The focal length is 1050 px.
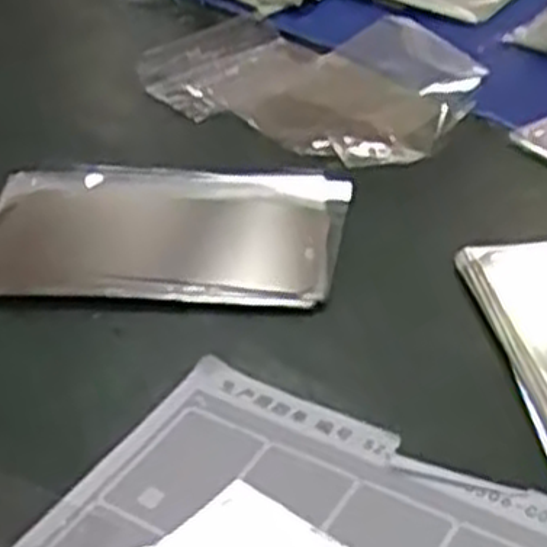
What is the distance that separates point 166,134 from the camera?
2.060ft

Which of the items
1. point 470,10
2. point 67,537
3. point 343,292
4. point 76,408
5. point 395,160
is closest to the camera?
point 67,537

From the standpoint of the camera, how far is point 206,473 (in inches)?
14.83

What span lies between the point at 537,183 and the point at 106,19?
1.263ft

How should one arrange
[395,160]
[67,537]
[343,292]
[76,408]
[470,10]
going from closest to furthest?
1. [67,537]
2. [76,408]
3. [343,292]
4. [395,160]
5. [470,10]

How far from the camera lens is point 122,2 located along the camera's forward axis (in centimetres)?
80.3

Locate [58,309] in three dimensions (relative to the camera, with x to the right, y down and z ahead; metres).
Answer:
(-0.096, 0.016, 0.464)

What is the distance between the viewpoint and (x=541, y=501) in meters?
0.368

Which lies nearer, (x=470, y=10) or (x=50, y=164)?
(x=50, y=164)

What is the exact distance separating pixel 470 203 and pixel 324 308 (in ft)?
0.347

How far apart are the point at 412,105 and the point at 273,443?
292 millimetres

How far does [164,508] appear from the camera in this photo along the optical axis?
37.0cm

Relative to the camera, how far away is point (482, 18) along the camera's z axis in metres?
0.755

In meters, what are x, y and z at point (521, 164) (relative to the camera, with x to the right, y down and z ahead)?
(0.130, -0.057, 0.561)

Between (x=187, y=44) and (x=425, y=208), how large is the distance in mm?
235

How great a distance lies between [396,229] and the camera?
1.636 ft

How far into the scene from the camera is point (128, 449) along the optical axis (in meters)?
0.389

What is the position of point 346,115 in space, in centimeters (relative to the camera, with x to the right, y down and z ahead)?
(4.4, -9.6, 64.0)

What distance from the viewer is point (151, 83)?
0.652 m

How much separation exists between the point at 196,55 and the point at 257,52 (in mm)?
50

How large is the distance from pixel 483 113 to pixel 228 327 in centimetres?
22.9

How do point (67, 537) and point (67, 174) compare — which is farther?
point (67, 174)

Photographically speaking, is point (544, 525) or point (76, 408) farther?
point (76, 408)
